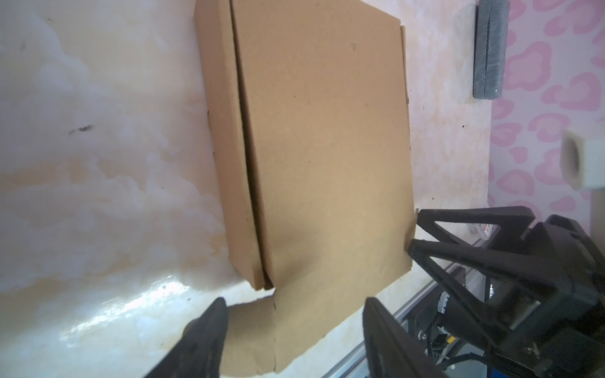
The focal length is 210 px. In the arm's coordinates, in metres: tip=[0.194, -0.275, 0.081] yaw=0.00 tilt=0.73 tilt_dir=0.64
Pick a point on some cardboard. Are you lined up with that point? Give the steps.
Cardboard: pixel (312, 57)
Going straight down, the gripper lands at: (272, 293)
Error right in the picture ≈ 0.027 m
Error up in the picture ≈ 0.119 m
Picture right, in the arm's axes = (cos(yaw), sin(yaw)) = (cos(0.00), sin(0.00)) = (1.000, 0.000)
Picture up, in the arm's axes = (-sin(yaw), cos(yaw)) = (0.000, 1.000)
Move = error right × picture right + error up × picture up = 0.027 × (1.000, 0.000) + 0.119 × (0.000, 1.000) = (0.027, 0.119) m
New position = tip + move = (0.194, -0.275) + (0.027, 0.119) = (0.221, -0.156) m
Distance to move = √(0.027² + 0.119²) = 0.122 m
Lined up (within 0.02 m)? 0.122 ≥ 0.02, so no
